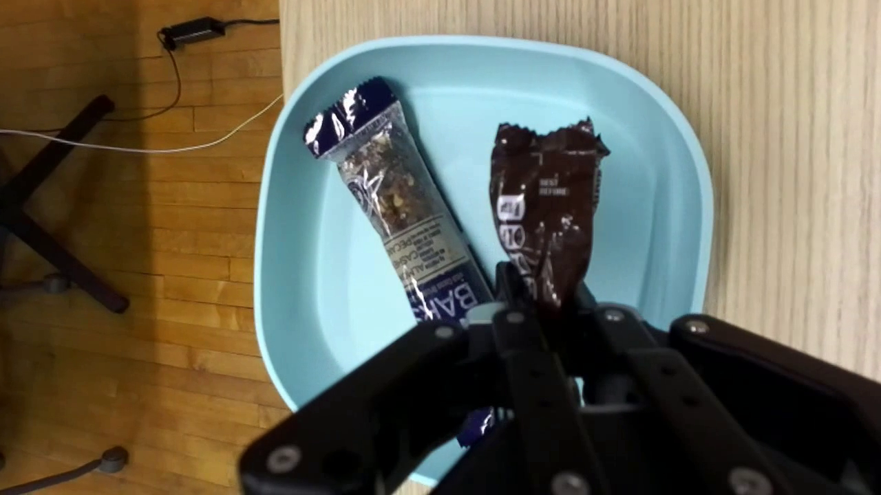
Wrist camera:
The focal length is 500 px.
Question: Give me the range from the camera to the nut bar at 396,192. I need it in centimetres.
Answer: about 22 centimetres

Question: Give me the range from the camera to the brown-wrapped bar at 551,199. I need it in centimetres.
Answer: about 13 centimetres

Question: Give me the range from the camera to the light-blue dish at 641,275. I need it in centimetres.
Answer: about 21 centimetres

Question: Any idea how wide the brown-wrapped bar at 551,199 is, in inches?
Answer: about 1 inch

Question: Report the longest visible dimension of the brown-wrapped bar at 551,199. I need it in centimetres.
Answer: about 4 centimetres

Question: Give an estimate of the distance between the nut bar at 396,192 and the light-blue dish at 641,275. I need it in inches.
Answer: about 4 inches

